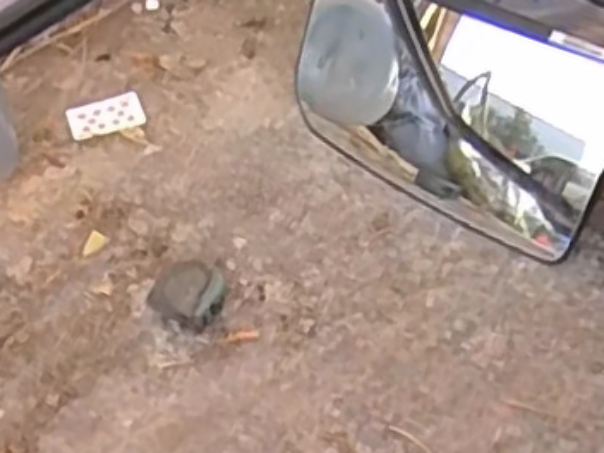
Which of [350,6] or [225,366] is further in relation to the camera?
[350,6]

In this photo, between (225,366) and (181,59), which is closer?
(225,366)

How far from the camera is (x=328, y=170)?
108.8 centimetres

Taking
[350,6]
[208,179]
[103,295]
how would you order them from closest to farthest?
[103,295] < [208,179] < [350,6]

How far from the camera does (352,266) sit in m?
1.000

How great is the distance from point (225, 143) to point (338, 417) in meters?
0.370

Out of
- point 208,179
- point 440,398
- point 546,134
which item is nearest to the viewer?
point 440,398

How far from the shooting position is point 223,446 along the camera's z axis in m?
0.876

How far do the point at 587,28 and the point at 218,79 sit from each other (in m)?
0.465

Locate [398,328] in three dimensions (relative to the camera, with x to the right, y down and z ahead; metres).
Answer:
(0.092, 0.097, 0.949)

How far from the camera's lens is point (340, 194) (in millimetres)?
1064

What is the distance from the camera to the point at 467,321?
0.946m

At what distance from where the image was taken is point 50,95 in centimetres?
119.6

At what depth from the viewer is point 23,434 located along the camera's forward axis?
0.897m

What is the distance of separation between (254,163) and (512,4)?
1.190ft

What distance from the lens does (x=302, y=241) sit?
1.031 meters

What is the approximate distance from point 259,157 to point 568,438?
0.448 m

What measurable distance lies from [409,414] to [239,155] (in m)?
0.368

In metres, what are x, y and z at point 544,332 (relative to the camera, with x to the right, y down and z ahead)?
(0.226, 0.098, 0.938)

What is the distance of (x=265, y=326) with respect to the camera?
0.955 m

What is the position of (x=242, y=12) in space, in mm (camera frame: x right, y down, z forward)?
(-77, -277, 1283)

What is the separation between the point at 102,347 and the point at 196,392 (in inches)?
4.28

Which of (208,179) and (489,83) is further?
(489,83)
